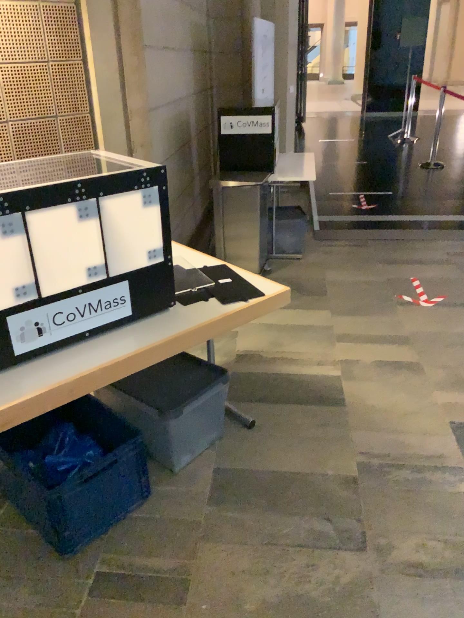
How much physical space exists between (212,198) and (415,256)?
1854mm

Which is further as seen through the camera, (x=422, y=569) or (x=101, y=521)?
(x=101, y=521)

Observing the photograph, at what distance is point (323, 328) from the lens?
128 inches

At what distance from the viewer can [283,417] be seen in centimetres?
248

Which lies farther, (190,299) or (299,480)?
(299,480)

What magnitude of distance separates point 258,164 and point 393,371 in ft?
7.46

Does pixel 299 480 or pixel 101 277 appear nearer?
pixel 101 277

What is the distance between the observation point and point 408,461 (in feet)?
7.11

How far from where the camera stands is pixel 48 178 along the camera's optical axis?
1531mm

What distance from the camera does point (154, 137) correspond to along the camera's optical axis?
4.12m

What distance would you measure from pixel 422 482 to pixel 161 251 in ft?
4.52

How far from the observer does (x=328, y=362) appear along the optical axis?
290 centimetres

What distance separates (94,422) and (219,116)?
283 centimetres

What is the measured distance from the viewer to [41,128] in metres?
2.54

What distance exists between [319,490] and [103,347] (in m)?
1.04

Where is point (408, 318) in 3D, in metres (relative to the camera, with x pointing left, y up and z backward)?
(-1.15, -0.11, -3.34)

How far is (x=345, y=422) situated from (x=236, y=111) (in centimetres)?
280

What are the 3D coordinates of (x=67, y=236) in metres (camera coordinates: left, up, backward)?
(0.49, 0.20, -1.54)

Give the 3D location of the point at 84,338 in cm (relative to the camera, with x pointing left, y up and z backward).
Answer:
(49, -12, -171)

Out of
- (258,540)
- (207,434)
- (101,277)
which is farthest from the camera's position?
(207,434)

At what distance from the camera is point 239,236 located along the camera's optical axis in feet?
12.8

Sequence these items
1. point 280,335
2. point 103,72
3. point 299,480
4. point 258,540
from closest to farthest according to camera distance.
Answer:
point 258,540 < point 299,480 < point 103,72 < point 280,335

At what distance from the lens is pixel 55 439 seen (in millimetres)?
2105
